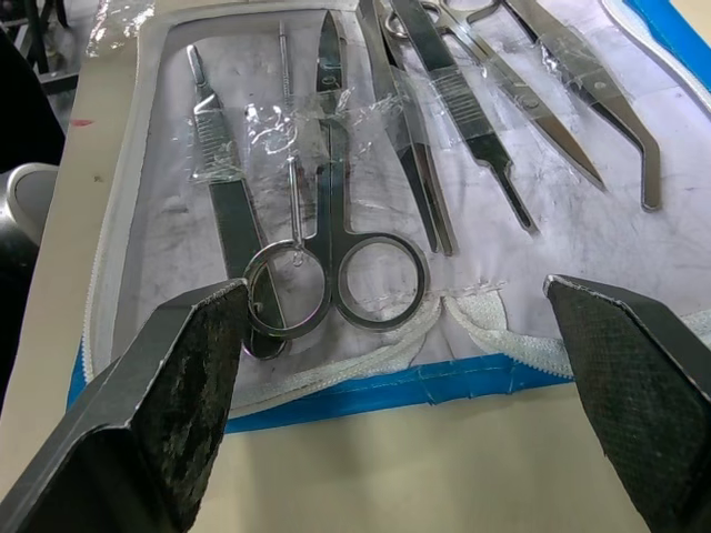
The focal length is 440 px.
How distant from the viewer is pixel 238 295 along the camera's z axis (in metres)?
0.09

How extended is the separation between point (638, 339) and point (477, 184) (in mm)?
66

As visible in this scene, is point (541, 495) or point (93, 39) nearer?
point (541, 495)

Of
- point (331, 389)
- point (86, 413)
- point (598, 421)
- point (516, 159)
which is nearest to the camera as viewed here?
point (86, 413)

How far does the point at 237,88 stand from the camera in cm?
15.0

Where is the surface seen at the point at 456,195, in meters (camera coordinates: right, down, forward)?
(0.029, -0.018, 0.122)

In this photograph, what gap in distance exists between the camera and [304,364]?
4.10 inches

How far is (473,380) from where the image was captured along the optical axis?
0.10 metres

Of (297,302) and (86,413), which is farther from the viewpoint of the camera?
(297,302)

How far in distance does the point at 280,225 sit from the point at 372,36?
3.42 inches

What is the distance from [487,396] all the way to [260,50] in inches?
5.52

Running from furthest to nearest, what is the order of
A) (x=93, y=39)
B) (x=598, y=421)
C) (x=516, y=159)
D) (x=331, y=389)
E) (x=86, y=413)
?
(x=93, y=39) > (x=516, y=159) > (x=331, y=389) > (x=598, y=421) > (x=86, y=413)

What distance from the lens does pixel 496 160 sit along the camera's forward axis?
0.413 ft

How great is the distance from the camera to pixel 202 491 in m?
0.07

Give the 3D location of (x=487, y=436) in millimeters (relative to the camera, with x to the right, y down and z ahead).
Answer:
(29, 39, 96)

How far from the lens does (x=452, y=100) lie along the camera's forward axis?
0.454 feet

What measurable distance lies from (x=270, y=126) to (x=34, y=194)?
9.96 inches

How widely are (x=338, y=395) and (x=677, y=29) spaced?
16.7cm

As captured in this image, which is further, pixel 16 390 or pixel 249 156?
pixel 249 156

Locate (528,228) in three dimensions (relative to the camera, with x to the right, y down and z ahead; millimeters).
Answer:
(46, -9, 116)

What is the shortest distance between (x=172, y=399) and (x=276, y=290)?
53 mm

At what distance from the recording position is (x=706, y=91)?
12.9 cm

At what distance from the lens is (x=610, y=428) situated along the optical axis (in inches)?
2.96
